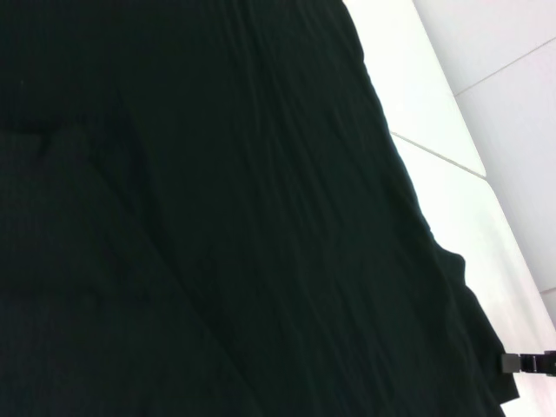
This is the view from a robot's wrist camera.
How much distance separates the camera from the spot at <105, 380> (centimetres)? 22.1
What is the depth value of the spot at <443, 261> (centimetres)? 55.2
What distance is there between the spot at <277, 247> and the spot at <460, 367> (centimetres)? 22.9
